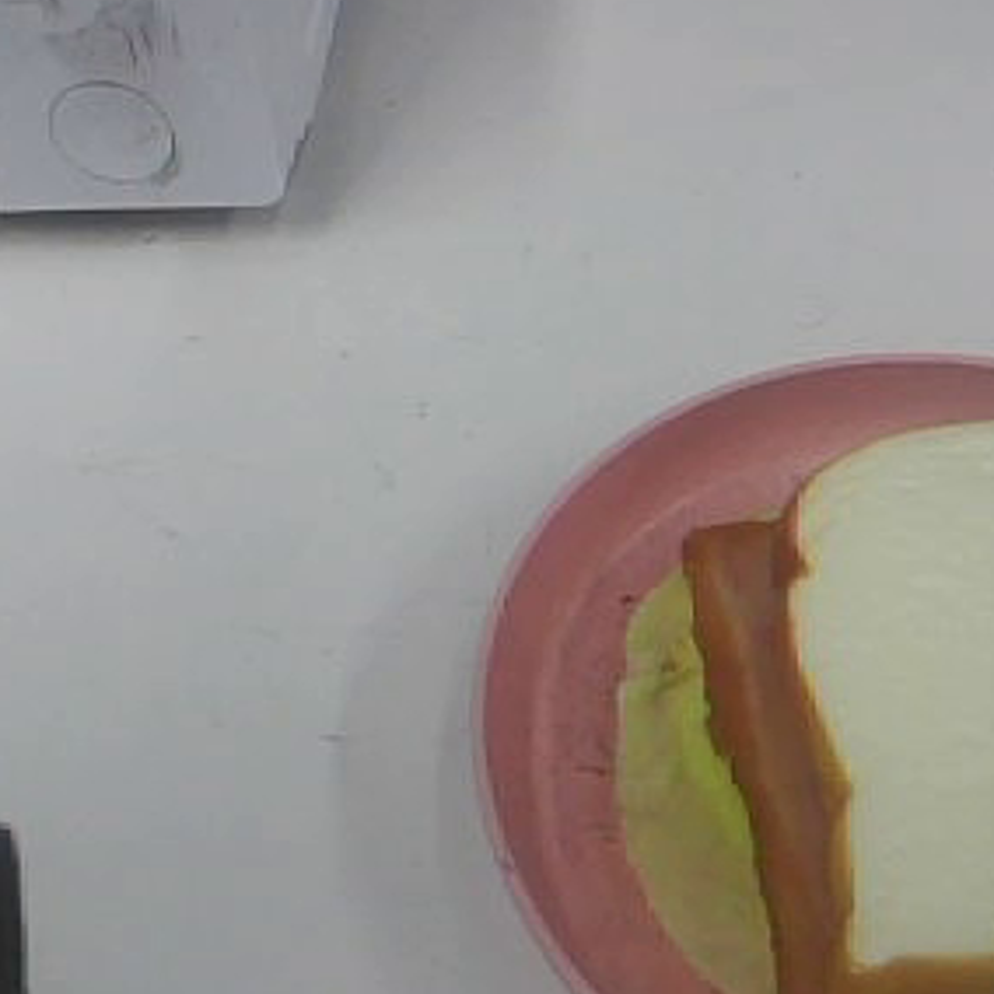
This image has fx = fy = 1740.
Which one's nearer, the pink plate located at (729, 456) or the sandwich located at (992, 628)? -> the sandwich
